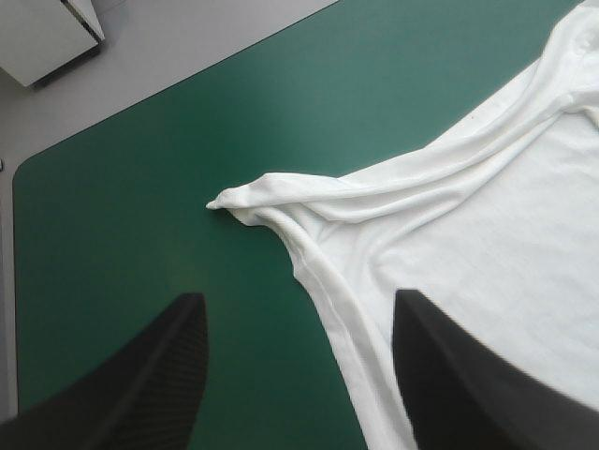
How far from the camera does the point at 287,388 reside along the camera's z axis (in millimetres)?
424

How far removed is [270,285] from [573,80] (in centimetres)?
37.2

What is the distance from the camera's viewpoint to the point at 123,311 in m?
0.51

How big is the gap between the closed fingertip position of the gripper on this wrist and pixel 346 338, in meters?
0.32

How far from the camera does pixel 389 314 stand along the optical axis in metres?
0.43

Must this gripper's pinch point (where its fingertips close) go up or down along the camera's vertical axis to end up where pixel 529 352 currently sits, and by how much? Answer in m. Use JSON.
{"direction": "down", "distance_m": 0.091}

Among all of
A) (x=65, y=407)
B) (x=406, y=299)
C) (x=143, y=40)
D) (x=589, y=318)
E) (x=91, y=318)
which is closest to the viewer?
(x=65, y=407)

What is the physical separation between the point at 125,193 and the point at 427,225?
370mm

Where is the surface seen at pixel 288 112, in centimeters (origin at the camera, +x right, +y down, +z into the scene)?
(-0.8, -10.9, 56.7)

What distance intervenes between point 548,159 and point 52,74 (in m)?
2.21

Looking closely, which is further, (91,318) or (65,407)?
(91,318)

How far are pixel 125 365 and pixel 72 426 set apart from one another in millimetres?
18

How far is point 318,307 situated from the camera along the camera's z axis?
44.7cm

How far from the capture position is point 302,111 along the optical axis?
56.2cm

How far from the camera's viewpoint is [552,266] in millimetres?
402

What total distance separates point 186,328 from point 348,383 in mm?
343

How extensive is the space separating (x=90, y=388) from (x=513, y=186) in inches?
17.41

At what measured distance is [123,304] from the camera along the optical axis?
517mm

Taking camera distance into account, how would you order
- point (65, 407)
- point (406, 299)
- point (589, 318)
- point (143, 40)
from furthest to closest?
point (143, 40)
point (589, 318)
point (406, 299)
point (65, 407)

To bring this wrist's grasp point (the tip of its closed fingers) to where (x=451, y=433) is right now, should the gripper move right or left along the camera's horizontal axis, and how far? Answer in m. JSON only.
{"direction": "right", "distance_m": 0.025}

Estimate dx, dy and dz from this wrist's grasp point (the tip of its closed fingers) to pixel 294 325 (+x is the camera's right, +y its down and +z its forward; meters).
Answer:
(-0.003, 0.088, 0.328)

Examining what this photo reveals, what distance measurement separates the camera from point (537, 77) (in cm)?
48.4

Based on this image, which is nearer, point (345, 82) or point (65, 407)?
point (65, 407)

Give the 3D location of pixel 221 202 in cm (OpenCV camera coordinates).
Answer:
(-8.3, 0.1, 51.8)

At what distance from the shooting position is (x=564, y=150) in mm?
444

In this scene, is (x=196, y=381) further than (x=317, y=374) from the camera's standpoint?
No

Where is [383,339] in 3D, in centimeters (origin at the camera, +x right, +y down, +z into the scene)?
(7.8, 12.3, 41.5)
